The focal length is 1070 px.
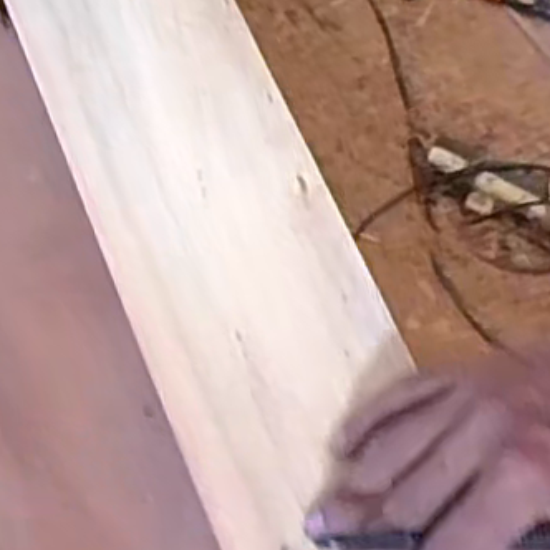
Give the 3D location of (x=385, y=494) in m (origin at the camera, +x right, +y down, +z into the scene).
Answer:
(0.043, 0.085, 0.409)

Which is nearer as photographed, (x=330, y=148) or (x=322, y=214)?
(x=322, y=214)

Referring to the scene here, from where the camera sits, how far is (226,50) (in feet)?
1.768

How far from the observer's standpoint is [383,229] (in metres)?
1.338

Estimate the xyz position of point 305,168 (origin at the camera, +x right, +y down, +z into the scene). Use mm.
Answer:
(15, -51, 509)

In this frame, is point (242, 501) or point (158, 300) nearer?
point (242, 501)

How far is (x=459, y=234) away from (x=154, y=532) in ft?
2.971

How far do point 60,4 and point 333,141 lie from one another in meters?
0.845

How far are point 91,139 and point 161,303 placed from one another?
97mm

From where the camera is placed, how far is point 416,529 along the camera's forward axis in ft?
1.301

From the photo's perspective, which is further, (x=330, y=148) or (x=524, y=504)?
(x=330, y=148)

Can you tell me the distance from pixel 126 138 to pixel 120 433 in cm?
14.6

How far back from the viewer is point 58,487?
497mm

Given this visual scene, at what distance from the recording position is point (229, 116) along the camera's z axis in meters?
0.524

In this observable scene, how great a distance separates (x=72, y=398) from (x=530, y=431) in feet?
0.767

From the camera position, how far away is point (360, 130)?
139.9 cm

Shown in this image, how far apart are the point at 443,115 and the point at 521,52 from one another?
14.9cm

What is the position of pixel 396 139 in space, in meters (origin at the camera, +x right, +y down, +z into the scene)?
(0.158, -0.175, 1.400)

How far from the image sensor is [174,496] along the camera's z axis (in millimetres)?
486

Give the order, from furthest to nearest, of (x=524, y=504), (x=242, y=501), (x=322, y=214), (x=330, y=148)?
(x=330, y=148) > (x=322, y=214) > (x=242, y=501) > (x=524, y=504)

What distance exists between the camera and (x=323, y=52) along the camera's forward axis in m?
1.456

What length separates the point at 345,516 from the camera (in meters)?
0.419

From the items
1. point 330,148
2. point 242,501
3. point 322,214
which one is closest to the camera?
point 242,501
